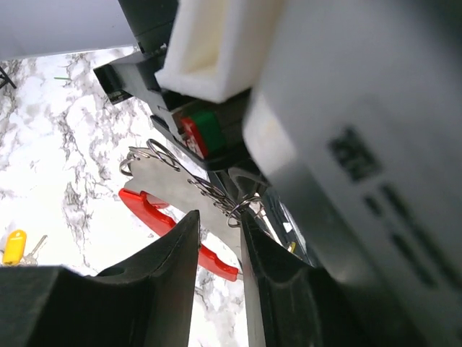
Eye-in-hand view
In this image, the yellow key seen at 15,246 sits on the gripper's left.
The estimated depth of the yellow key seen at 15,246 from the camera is 14.6 inches.
